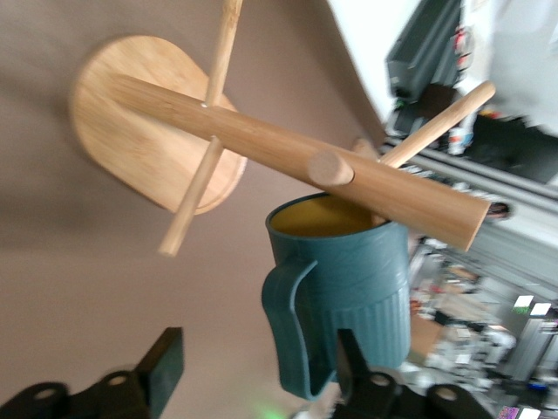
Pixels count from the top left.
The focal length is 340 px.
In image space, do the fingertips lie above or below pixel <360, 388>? The fingertips appear above pixel <360, 388> in the photo.
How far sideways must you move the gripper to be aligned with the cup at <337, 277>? Close to 1.5 in right.
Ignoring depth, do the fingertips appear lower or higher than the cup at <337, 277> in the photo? In the photo, the fingertips appear lower than the cup at <337, 277>.
